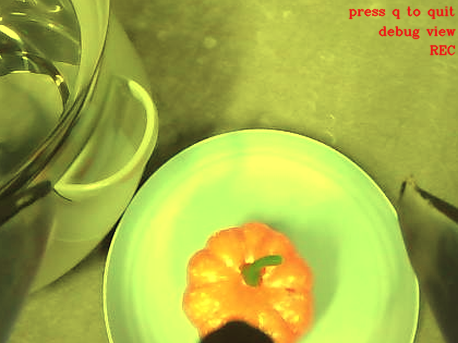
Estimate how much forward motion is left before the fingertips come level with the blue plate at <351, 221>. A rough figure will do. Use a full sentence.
In the pointing direction, the distance still to close between the jaws and the blue plate at <351, 221> is 0.17 m.
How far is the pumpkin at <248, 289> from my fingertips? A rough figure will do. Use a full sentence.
From the fingertips, the distance to the pumpkin at <248, 289> comes to 0.17 m.
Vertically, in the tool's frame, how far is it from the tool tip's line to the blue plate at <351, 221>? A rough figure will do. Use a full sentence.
In the eye-in-hand camera, the up/down gap between the gripper's aim and the blue plate at <351, 221> is 0.13 m down.
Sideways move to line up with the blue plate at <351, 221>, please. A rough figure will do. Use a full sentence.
The sideways correction needed to align the end effector with the blue plate at <351, 221> is 0.09 m to the right.
